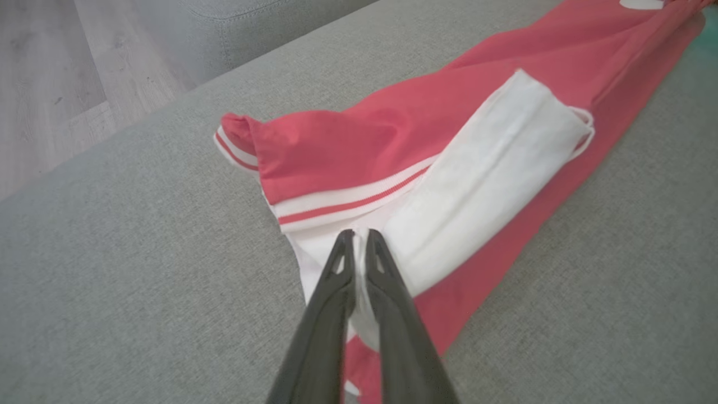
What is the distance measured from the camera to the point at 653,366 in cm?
12.6

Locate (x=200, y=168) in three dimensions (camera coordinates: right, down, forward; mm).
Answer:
(-114, -33, 196)

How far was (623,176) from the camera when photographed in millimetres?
168

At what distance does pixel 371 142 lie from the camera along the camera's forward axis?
14.9 centimetres

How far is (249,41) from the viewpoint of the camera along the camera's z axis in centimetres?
40.6

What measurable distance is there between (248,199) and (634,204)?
240mm

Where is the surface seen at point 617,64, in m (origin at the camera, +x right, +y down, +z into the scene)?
(0.176, -0.103, 0.177)

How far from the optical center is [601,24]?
0.668ft

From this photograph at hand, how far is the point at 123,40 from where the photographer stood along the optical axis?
3.268ft

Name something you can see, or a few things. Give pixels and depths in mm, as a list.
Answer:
- wooden floor (56, 67): 952 mm
- garment (359, 134): 147 mm

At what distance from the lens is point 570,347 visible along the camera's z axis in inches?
5.15

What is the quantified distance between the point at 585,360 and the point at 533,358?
2.6cm

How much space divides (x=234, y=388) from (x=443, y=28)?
319 millimetres

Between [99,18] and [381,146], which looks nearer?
[381,146]

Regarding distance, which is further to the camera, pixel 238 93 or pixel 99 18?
pixel 99 18

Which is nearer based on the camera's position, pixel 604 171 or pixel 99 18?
pixel 604 171

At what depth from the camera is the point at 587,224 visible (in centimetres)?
15.6

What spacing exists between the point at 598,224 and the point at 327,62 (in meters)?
0.24
